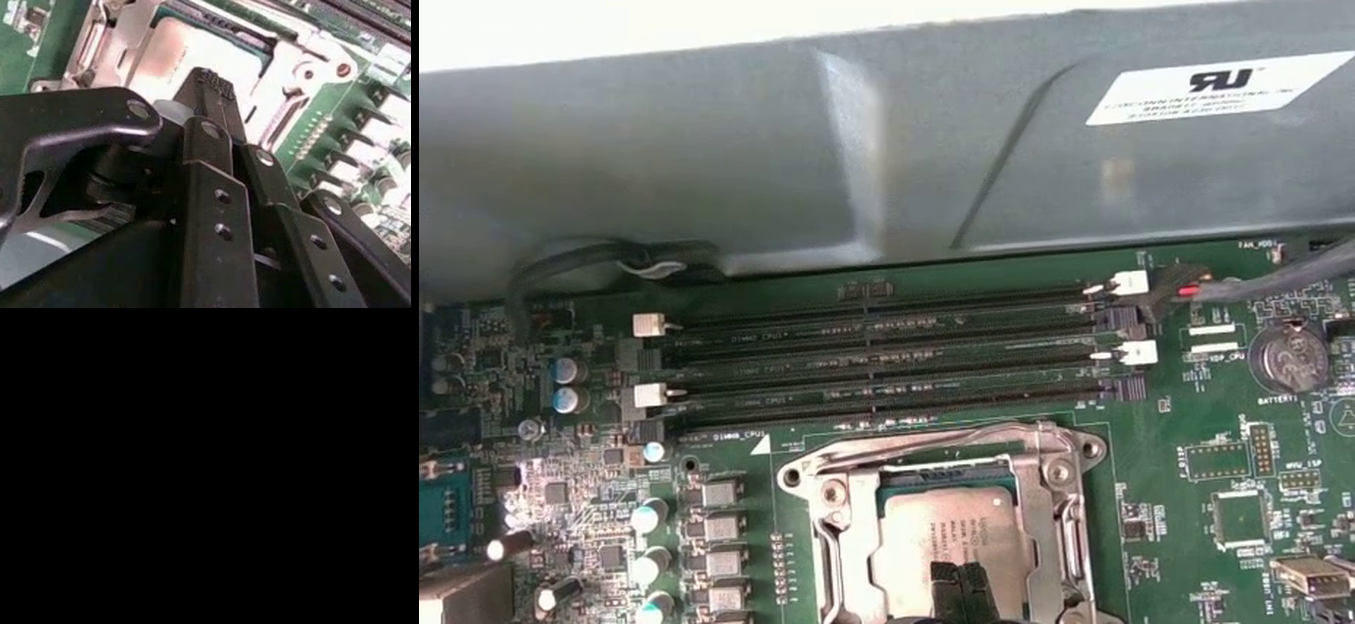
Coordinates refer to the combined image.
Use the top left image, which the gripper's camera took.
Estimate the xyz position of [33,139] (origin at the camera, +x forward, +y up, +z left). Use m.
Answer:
(0.086, 0.003, 0.031)

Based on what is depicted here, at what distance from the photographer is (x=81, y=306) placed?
66 mm

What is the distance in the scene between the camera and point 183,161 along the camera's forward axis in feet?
0.342

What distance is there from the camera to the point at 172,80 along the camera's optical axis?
173 millimetres

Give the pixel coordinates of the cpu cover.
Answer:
[120,26]

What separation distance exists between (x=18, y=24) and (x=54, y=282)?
123 mm

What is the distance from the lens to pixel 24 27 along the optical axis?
6.45 inches

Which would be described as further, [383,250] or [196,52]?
[196,52]

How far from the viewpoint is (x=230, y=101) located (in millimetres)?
150

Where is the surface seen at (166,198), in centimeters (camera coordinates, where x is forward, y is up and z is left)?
(10.4, -0.9, 0.9)

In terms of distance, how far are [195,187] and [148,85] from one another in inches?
3.34

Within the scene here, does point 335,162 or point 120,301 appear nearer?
point 120,301

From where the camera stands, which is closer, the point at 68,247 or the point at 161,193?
the point at 161,193

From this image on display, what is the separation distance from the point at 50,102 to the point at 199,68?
7.3 centimetres

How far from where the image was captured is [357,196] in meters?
0.204

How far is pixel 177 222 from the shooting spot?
0.089 m

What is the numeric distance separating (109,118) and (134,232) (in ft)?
0.097

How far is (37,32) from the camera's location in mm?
164
